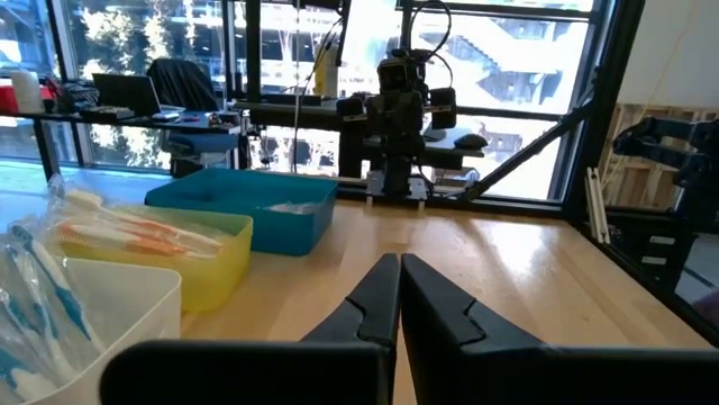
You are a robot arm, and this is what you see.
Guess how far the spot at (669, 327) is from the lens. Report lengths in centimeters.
About 41.3 centimeters.
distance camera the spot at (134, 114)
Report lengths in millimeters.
It's roughly 2124 millimeters from the lens.
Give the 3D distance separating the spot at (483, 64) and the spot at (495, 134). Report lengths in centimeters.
It's about 58.5 centimeters.
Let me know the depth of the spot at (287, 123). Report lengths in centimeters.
About 114.5 centimeters.
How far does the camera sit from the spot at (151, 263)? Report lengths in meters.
Depth: 0.359 meters.
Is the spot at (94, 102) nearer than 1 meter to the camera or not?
no
